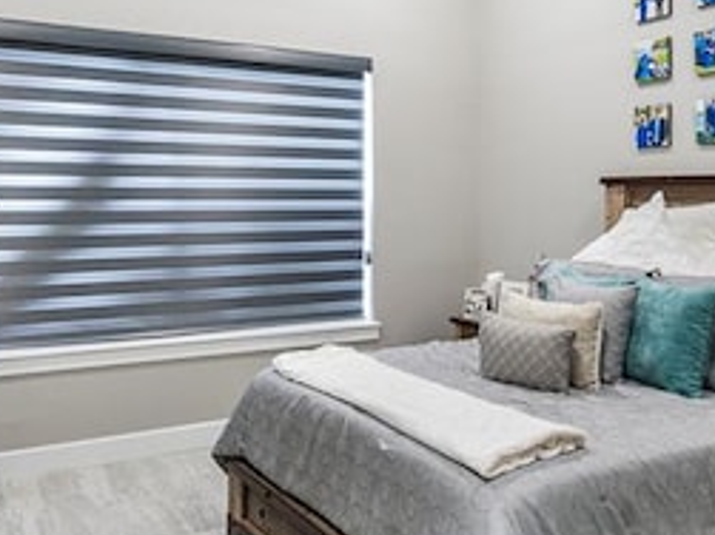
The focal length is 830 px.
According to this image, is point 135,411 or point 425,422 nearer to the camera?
point 425,422

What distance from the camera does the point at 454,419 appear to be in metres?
2.36

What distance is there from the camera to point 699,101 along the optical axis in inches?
149

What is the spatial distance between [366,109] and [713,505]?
3.20 metres

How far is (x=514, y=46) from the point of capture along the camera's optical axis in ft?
16.1

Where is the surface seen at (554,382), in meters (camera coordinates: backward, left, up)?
(-2.85, -0.67, -0.38)

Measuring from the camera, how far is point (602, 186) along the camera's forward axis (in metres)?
4.30

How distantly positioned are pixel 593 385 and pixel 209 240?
2.34m

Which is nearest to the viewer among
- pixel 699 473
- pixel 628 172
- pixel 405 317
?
pixel 699 473

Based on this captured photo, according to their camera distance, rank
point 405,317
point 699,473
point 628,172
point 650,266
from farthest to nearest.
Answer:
point 405,317 > point 628,172 > point 650,266 > point 699,473

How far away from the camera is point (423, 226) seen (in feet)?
16.8

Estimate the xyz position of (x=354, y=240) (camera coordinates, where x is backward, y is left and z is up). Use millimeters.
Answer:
(-4959, 9, 177)

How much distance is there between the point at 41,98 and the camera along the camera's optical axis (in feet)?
13.2

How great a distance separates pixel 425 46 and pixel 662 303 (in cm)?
264

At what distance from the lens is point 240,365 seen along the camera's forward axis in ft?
15.1

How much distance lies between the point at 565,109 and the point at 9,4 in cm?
290

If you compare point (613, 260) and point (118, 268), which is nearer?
point (613, 260)

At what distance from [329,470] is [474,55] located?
336 centimetres

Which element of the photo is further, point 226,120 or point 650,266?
point 226,120

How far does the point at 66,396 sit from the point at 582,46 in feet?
10.5

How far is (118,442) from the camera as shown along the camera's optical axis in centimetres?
430

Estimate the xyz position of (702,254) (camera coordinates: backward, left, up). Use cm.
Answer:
(-338, -142, 6)

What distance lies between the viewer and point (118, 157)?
423 centimetres
